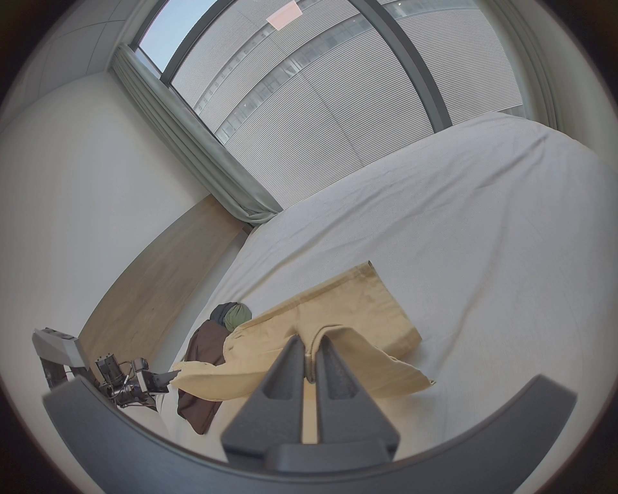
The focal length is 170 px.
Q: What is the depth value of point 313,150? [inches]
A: 41.3 inches
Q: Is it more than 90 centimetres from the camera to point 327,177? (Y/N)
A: Y
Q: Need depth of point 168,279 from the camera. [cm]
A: 78.2 centimetres
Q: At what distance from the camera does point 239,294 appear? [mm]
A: 673 millimetres
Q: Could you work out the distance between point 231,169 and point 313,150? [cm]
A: 60.7 centimetres
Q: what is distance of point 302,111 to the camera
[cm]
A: 89.2 centimetres
